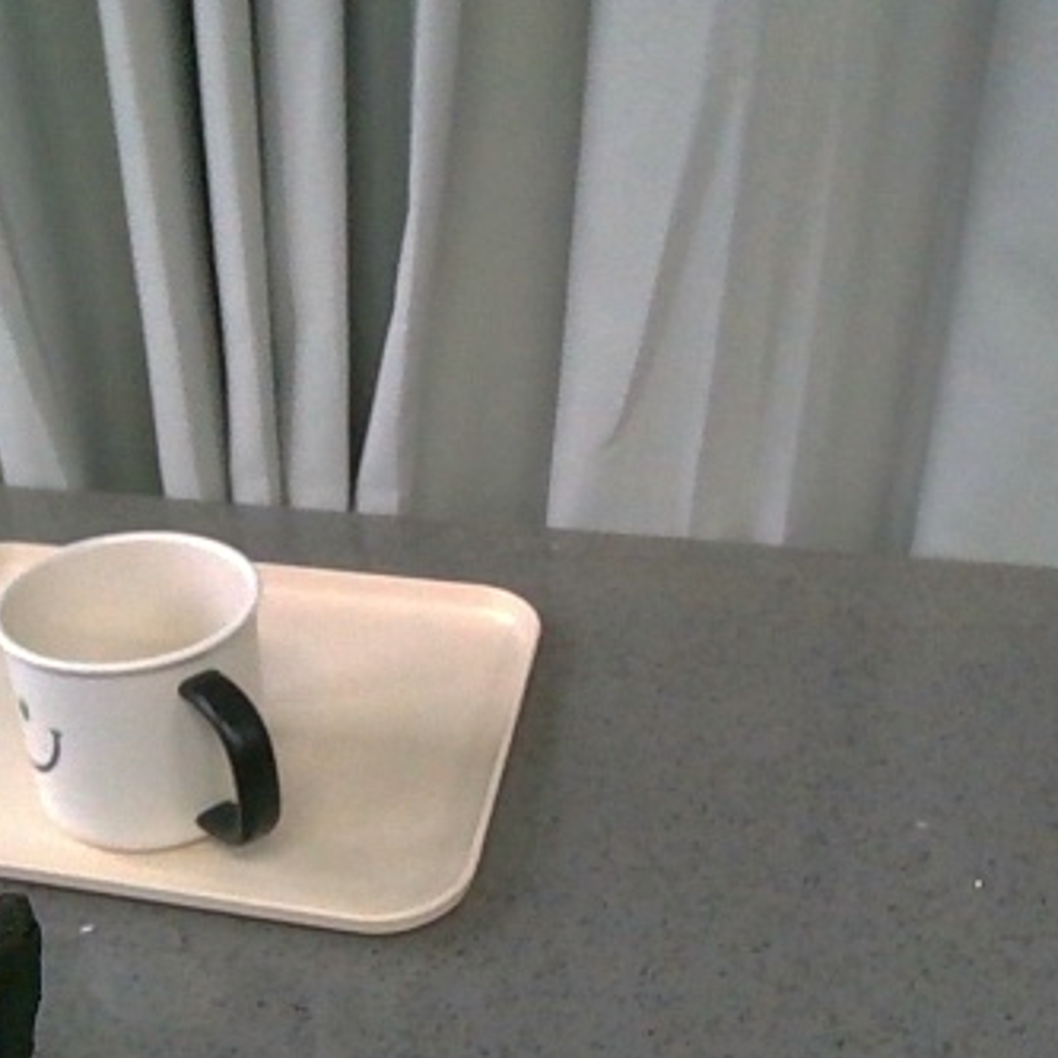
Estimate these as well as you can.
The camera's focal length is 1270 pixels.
How much does the white cylindrical ceramic mug measure along its longest side in inches?
Answer: roughly 4.9 inches
Please work out how wide the white cylindrical ceramic mug is. Report lengths in inches.
Answer: roughly 3.3 inches
How far away from the viewer does the white cylindrical ceramic mug sit in inches?
Answer: roughly 16.6 inches
